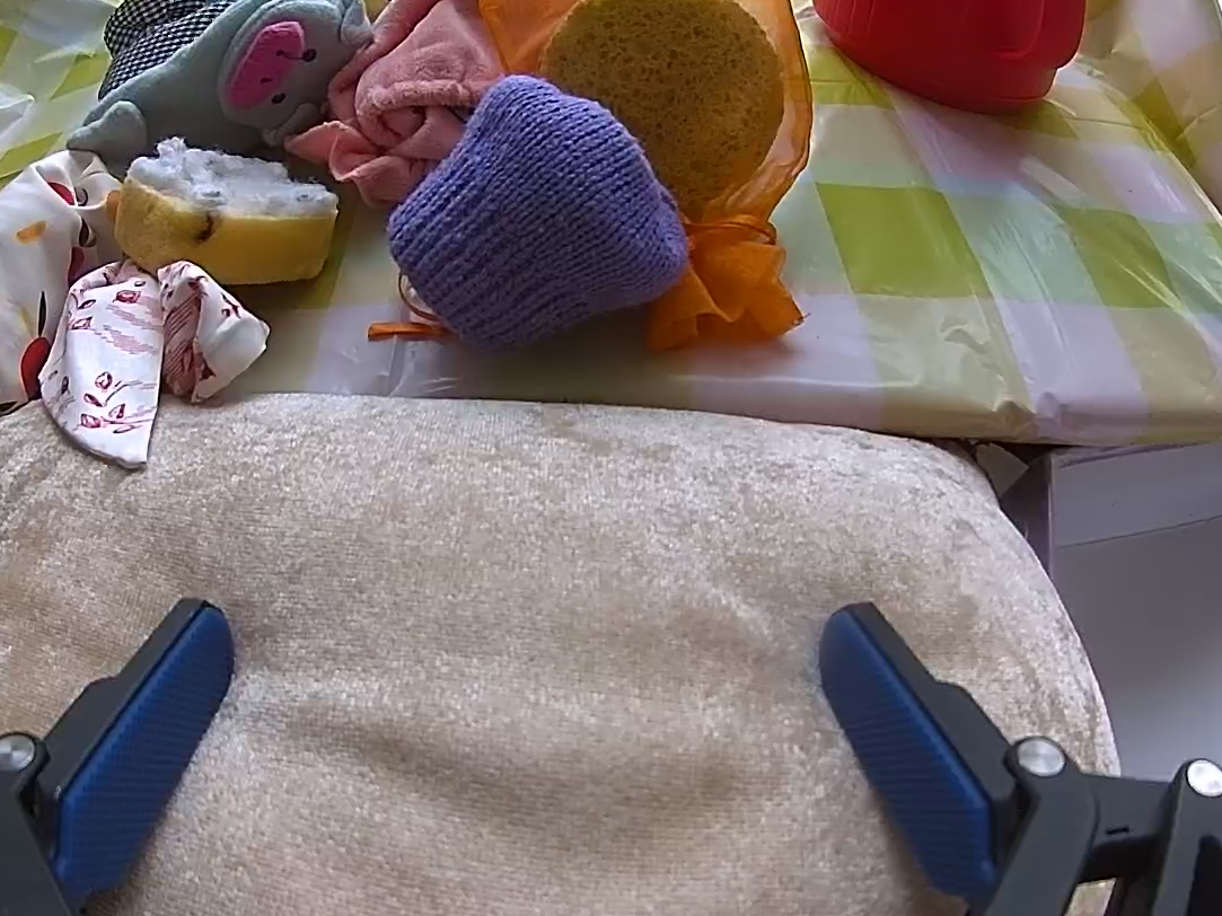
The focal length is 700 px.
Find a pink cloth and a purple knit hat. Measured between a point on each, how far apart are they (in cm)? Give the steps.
Pink cloth: at (415, 80), depth ≈ 21.9 cm
Purple knit hat: at (534, 232), depth ≈ 16.1 cm
Difference in the image plane ≈ 8.2 cm
Depth difference = 21.9 - 16.1 = 5.8 cm
Total distance = √(difference in the image plane² + depth difference²) = √(8.2² + 5.8²) = 10.0 cm
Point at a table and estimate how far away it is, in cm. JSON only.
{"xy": [1025, 294], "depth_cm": 19.7}
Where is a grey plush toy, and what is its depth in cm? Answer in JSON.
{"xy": [257, 69], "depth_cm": 21.7}
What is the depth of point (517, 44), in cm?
20.8
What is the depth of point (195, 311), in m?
0.159
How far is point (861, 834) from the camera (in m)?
0.084
